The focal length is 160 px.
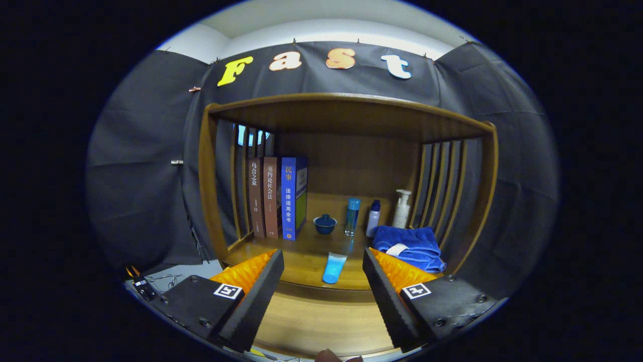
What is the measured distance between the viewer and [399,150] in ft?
1.697

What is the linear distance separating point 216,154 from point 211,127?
0.844m

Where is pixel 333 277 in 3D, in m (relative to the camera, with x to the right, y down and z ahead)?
(0.017, 0.206, 0.285)

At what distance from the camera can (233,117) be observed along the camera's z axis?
29.2 centimetres

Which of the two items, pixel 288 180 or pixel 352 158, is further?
pixel 352 158

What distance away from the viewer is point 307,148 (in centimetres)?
55.7

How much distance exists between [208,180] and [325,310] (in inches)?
15.13

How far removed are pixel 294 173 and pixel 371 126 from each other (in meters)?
0.238

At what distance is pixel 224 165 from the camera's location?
3.061 ft

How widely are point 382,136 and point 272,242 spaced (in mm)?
499

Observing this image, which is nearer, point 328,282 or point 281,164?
point 328,282

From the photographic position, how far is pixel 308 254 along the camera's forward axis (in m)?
0.386

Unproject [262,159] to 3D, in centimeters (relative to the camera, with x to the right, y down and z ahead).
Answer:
(-16.5, -8.5, 40.9)

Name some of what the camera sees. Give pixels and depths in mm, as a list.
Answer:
- blue bottle [352, 216]: 477 mm
- folded blue towel [409, 246]: 310 mm
- pump bottle [402, 209]: 460 mm
- white bottle [372, 218]: 470 mm
- countertop [302, 249]: 409 mm
- dark blue lidded cup [325, 223]: 491 mm

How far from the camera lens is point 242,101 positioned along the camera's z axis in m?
0.221

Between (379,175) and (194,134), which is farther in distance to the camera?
(194,134)

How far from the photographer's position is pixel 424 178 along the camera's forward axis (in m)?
0.490

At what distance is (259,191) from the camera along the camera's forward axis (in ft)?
1.363
